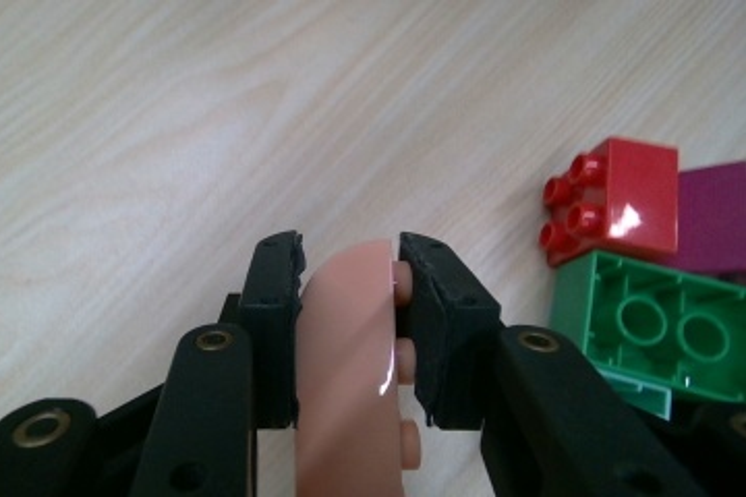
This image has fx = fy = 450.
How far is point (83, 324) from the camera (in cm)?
14.6
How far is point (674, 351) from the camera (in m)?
0.121
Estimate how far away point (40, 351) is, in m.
0.144
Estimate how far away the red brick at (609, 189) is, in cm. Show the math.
Actual span ≈ 3.3 cm
Opposite edges: (609, 137), (609, 251)
Apparent span = 251 - 137 = 114 px
Distance from the camera = focal length × actual span / apparent span = 450 × 3.3 / 114 = 13.0 cm
